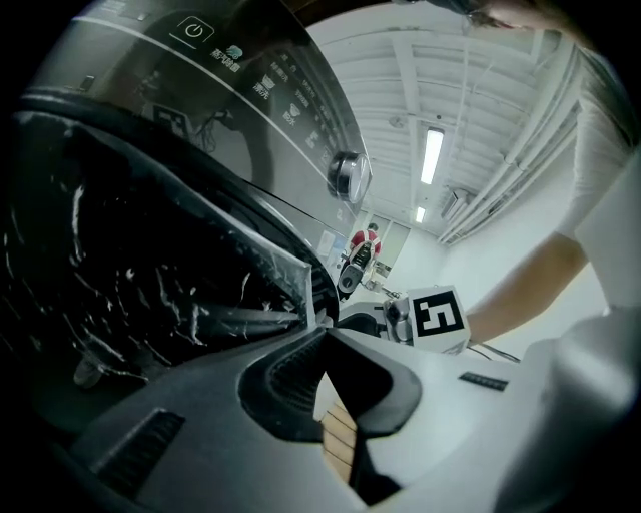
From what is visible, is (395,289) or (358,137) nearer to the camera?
(358,137)

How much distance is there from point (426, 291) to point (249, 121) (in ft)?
0.798

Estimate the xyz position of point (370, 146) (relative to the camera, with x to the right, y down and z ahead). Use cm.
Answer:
(92.6, -212.3, 252.5)

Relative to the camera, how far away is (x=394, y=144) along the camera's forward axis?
84.44 inches

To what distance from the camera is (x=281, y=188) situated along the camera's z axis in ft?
0.367

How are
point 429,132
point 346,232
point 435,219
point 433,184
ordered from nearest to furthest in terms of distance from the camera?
point 346,232 → point 429,132 → point 433,184 → point 435,219

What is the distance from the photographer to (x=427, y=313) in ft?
0.512

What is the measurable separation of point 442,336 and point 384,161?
357.2 cm

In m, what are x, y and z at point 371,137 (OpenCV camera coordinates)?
(0.867, -2.110, 2.251)

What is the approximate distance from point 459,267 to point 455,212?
1.415 meters

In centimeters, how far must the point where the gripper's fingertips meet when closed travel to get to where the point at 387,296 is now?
529.0

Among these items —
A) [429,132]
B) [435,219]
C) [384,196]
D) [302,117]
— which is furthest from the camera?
[384,196]

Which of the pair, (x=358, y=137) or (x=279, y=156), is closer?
(x=279, y=156)

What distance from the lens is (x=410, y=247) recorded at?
469.7cm

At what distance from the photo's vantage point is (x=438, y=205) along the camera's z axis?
3.094 meters

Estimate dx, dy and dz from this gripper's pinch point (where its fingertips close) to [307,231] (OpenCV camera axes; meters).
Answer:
(-0.024, -0.078, 0.052)

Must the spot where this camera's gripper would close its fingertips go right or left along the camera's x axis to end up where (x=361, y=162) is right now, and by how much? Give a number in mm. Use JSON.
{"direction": "right", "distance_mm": 41}

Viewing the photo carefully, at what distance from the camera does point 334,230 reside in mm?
215

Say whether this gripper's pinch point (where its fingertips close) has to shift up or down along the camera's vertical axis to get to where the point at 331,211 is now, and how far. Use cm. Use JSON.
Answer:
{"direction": "up", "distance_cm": 10.8}

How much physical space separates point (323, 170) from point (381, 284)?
17.012 ft

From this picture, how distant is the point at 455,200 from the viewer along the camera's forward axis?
2267 millimetres

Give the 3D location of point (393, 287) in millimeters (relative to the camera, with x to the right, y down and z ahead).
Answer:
(2360, 1097, 4747)

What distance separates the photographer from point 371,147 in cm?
254.4

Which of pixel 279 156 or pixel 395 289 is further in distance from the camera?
pixel 395 289

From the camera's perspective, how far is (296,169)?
117 millimetres

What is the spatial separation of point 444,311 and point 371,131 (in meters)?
2.998

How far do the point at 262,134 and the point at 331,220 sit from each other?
13.2cm
